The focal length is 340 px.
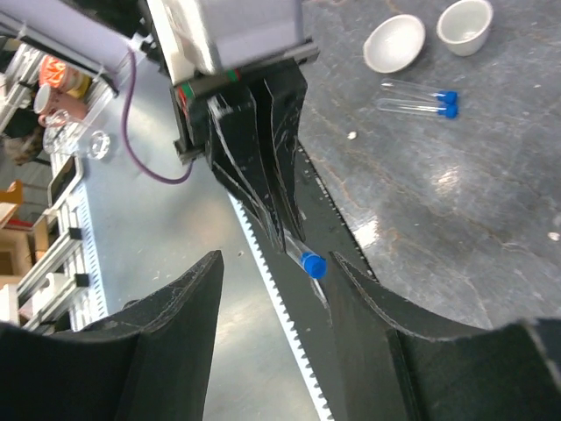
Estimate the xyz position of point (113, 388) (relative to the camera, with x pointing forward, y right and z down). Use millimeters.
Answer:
(56, -27, 29)

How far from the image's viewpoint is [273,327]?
416 millimetres

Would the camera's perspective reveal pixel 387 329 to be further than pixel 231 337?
No

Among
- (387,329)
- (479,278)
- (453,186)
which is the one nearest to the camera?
(387,329)

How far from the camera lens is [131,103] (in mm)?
699

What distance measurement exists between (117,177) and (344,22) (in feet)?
1.641

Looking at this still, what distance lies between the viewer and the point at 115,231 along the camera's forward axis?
64.9 cm

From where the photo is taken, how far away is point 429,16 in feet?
1.230

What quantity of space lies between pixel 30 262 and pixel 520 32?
2865 millimetres

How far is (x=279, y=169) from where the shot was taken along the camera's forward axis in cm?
20.8

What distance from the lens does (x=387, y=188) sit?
36.9 cm

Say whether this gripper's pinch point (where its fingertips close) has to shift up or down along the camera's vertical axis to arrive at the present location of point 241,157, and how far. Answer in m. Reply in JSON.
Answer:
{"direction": "up", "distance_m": 0.050}

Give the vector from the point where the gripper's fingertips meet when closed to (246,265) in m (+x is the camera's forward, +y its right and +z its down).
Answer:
(0.307, -0.040, 0.051)

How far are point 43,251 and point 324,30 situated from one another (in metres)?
2.610

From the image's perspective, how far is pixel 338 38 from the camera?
438 mm

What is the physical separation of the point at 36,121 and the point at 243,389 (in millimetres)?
1359

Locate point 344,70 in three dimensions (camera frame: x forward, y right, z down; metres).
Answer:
(0.425, 0.083, -0.175)

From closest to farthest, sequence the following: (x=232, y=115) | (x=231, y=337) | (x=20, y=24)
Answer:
(x=232, y=115), (x=231, y=337), (x=20, y=24)

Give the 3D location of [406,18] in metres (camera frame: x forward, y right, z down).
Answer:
(0.366, 0.138, -0.207)

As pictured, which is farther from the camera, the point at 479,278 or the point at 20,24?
the point at 20,24

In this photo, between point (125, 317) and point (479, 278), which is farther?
point (479, 278)

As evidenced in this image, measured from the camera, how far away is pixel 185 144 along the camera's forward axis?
225 mm

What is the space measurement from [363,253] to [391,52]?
0.227m

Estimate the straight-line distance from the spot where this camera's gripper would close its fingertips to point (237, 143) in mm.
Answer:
67

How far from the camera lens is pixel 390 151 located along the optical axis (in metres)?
0.374

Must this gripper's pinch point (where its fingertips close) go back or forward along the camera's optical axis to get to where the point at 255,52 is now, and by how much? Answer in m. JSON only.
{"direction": "back", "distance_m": 0.030}

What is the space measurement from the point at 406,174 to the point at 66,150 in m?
0.801
